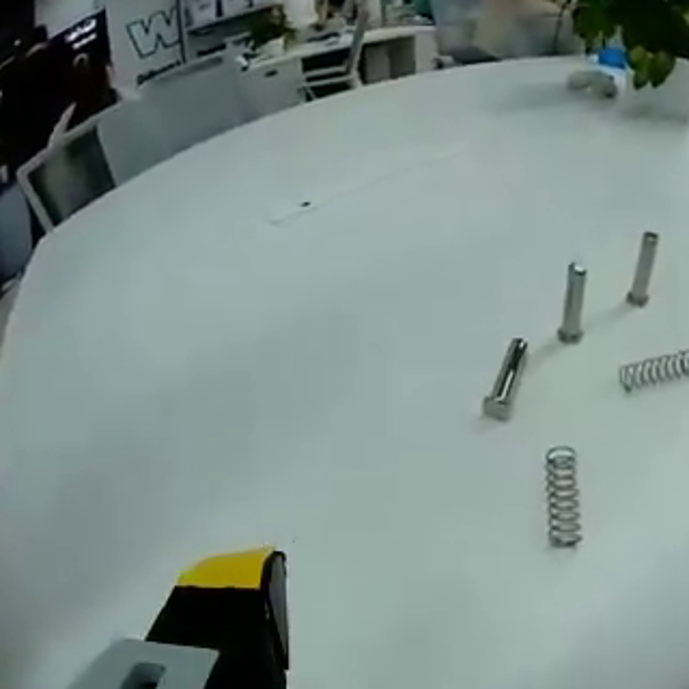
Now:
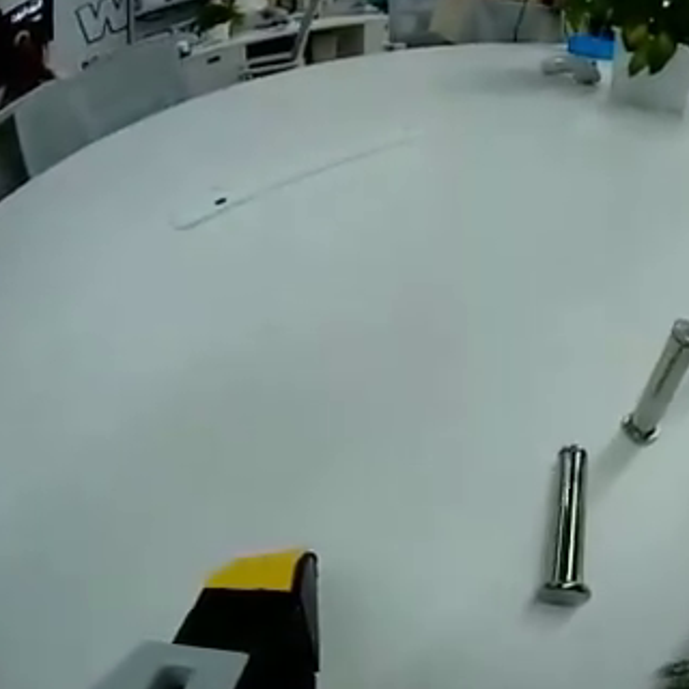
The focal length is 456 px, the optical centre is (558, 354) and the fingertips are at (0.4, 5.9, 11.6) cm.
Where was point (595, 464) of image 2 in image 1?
[533, 353]
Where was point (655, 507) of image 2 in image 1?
[568, 376]
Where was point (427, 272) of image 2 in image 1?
[457, 250]
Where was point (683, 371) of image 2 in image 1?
[582, 291]
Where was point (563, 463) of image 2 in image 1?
[511, 347]
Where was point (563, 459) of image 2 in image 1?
[512, 345]
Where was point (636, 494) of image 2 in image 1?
[558, 371]
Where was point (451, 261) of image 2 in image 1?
[474, 242]
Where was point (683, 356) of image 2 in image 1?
[577, 280]
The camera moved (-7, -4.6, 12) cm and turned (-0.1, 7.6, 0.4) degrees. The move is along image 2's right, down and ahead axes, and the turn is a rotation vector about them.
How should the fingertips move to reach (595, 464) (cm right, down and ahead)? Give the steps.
Match in image 1: (533, 353)
Lens distortion: small
With the camera's turn undone = (533, 353) rotated by (0.1, -7.6, -0.4) degrees = (472, 353)
Disparity in x = 472 - 595 = -123 px
Pixels from centre = 472 - 558 = -86 px
Depth = (focal length · move right - pixels from centre · move ahead) / disparity = (456 · (-7) - (-86) · 12) / (-123) = (-3192 - (-1032)) / (-123) = -2160 / (-123) = 17.6 cm
Right of the camera = (x - centre x) · depth / focal length = (595 - 558) · 17.6 / 456 = 1.4 cm
Down from the camera = (y - centre y) · depth / focal length = (464 - 354) · 17.6 / 456 = 4.2 cm
Offset = (right, down, depth) - fingertips = (1.4, 4.2, 17.6) - (0.4, 5.9, 11.6) = (1.0, -1.7, 6.0) cm
If I closed now, would that point be between the fingertips? no
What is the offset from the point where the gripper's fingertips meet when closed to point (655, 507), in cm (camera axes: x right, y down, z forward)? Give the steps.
Match in image 1: (568, 376)
Lens distortion: small
With the camera's turn undone = (568, 376) rotated by (0.1, -7.6, -0.4) degrees = (507, 375)
Disparity in x = 507 - 655 = -148 px
Pixels from centre = 507 - 558 = -51 px
Depth = (focal length · move right - pixels from centre · move ahead) / disparity = (456 · (-7) - (-51) · 12) / (-148) = (-3192 - (-612)) / (-148) = -2580 / (-148) = 17.4 cm
Right of the camera ≈ 3.9 cm
Down from the camera ≈ 6.1 cm
Offset = (right, down, depth) - fingertips = (3.9, 6.1, 17.4) - (0.4, 5.9, 11.6) = (3.5, 0.2, 5.8) cm
If I closed now, would that point be between the fingertips? no
